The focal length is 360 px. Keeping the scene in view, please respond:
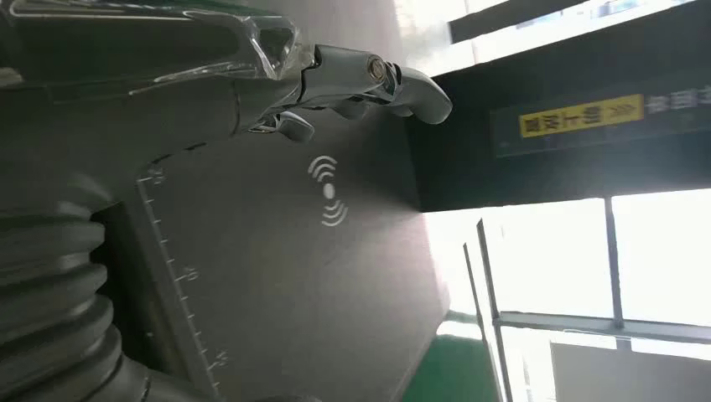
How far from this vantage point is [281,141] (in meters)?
0.190

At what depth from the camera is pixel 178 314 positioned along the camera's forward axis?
14.0cm

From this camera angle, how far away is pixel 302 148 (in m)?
0.203

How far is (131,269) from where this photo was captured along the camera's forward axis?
0.425 ft

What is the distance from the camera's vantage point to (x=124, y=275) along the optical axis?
0.129 metres

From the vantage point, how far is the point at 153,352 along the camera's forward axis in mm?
136
